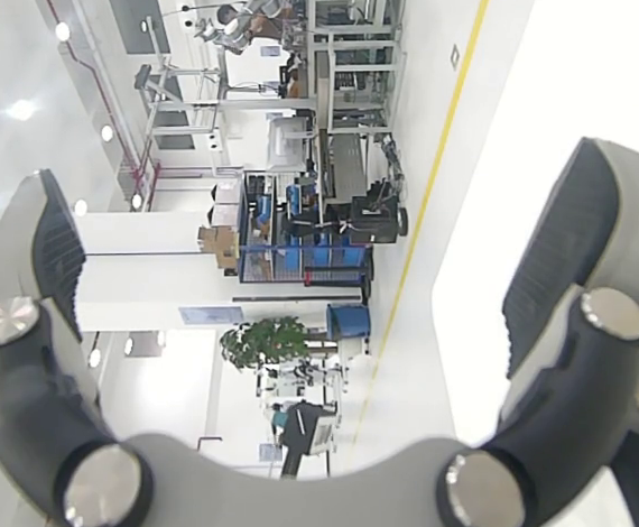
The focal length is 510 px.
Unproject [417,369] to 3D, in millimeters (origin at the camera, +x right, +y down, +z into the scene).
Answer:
(728, 730, 4133)

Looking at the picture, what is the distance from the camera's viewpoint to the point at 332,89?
13.328 feet

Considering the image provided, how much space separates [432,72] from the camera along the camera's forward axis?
315.9 centimetres

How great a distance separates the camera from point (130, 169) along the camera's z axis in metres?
7.298

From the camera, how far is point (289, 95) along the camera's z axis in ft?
15.076

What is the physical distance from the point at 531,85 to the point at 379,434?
5587mm

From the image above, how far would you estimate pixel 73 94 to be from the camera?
6.088 metres

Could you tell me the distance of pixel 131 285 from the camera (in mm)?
5920

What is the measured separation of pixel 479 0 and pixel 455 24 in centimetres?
35.7

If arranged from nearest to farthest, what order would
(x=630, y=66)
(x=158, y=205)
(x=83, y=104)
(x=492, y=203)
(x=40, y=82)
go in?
(x=630, y=66)
(x=492, y=203)
(x=40, y=82)
(x=83, y=104)
(x=158, y=205)

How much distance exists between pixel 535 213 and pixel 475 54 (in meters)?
2.194

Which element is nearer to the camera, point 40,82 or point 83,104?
point 40,82

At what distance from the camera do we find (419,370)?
4.010 metres

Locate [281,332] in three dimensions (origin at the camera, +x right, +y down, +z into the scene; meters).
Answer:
(-0.468, 0.724, 6.306)

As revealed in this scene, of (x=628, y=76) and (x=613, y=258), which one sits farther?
(x=628, y=76)

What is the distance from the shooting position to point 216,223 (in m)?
5.710

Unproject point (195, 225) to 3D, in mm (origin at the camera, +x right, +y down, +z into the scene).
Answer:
(-1487, -499, 5967)

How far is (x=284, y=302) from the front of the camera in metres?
5.997

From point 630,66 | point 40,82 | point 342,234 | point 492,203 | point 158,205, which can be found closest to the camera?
point 630,66

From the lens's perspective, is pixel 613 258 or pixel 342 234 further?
pixel 342 234

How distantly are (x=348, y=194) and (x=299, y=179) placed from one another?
536 millimetres

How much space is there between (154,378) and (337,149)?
4916 mm

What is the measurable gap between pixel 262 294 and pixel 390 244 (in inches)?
66.80
